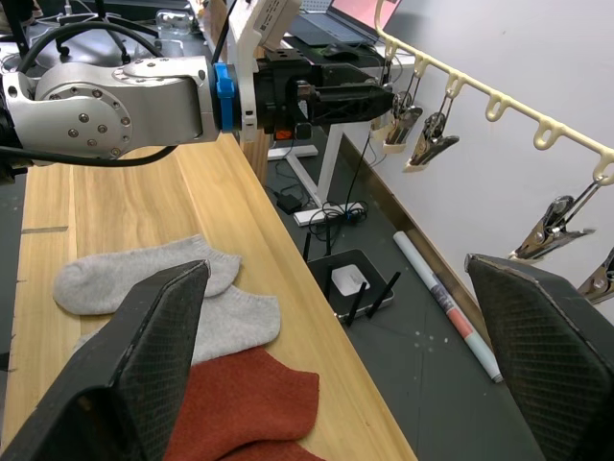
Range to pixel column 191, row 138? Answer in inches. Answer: 11 inches or so.
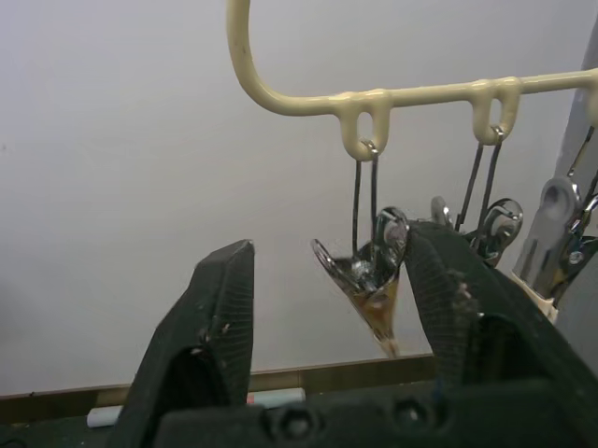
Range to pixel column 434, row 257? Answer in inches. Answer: 3 inches or so.
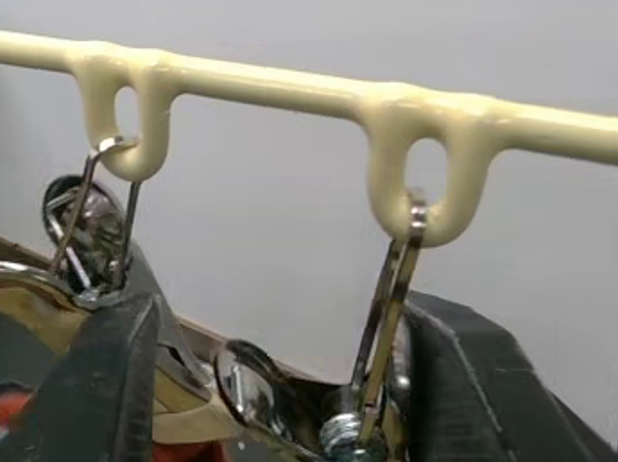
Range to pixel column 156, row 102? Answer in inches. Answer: 4 inches or so.
